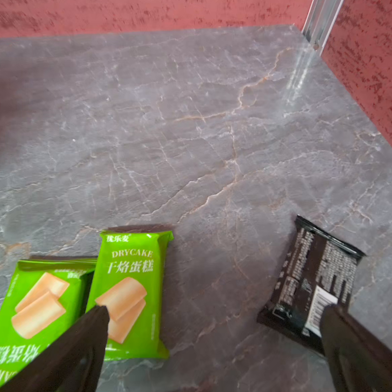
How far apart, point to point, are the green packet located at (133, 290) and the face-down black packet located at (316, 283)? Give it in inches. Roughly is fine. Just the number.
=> 5
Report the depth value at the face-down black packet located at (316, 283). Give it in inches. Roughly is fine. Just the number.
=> 6
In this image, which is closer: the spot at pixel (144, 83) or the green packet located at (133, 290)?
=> green packet located at (133, 290)
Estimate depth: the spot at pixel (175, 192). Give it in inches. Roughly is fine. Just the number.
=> 8
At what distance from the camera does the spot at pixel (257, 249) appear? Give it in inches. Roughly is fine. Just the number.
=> 7
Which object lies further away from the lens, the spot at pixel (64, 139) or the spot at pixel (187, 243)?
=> spot at pixel (64, 139)
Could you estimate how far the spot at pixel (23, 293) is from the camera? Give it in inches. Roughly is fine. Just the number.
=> 6
